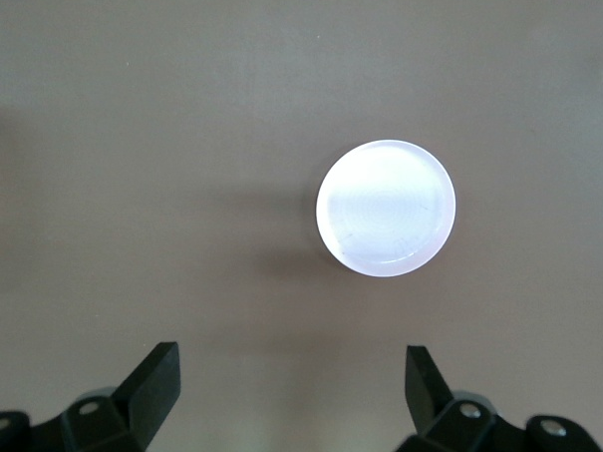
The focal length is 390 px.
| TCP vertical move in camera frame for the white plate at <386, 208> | up |
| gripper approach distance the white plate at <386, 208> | 361 mm |
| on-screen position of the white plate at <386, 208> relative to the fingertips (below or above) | above |
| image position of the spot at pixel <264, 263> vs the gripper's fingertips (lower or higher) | higher |
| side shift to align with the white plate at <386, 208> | 101 mm right |
